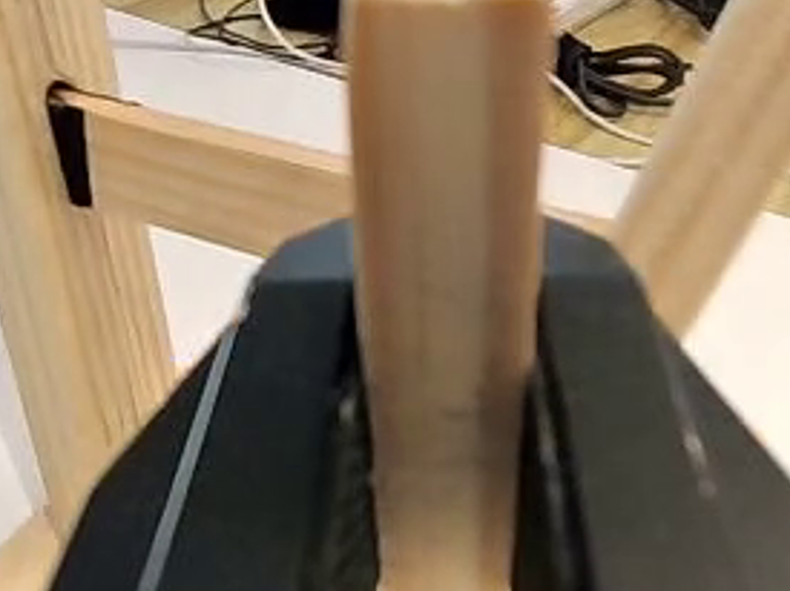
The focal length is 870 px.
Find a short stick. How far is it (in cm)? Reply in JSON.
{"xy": [446, 156], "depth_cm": 6.1}
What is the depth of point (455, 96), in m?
0.058
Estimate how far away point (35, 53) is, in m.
0.186
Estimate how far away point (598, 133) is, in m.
0.494
